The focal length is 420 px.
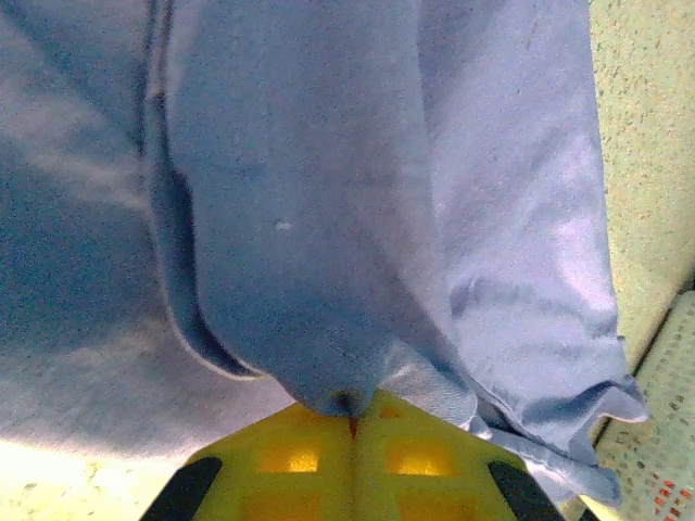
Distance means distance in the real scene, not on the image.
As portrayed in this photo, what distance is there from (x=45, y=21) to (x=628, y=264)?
15.13 inches

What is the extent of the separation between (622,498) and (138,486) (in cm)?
52.7

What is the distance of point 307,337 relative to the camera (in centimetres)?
10.9

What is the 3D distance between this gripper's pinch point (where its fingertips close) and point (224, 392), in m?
0.051

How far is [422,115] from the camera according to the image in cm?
11.8

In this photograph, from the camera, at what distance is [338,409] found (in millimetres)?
80

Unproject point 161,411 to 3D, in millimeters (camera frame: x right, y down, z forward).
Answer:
(-51, 41, 114)

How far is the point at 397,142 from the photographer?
0.117 metres

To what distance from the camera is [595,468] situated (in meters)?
0.359

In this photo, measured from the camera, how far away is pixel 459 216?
0.154 meters

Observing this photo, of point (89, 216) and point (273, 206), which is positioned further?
point (273, 206)

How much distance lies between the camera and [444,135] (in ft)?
0.436

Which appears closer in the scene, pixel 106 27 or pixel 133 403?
pixel 106 27

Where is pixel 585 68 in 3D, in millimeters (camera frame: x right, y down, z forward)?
(88, -70, 154)

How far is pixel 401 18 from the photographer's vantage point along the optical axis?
0.106m

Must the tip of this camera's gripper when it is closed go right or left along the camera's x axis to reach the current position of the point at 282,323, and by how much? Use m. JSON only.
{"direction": "left", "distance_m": 0.018}

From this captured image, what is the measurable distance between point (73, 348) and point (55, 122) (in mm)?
50

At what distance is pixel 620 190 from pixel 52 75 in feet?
0.983

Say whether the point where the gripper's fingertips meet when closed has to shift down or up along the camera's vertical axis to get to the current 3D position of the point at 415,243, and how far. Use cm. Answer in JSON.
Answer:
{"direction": "up", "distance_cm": 3.9}

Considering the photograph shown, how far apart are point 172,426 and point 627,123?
0.271 meters

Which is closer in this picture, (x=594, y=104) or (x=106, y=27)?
(x=106, y=27)

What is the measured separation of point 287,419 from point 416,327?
68mm

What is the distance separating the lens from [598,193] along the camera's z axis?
0.191m

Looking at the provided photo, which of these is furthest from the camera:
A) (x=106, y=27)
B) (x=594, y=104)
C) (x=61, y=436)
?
(x=594, y=104)

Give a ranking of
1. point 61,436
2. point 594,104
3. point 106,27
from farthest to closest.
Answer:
point 594,104 → point 61,436 → point 106,27

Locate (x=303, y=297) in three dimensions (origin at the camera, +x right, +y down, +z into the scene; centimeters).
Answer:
(-1.2, 1.0, 11.7)

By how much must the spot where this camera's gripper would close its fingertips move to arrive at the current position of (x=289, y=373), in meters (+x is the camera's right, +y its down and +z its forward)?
(-0.015, -0.008, 0.005)
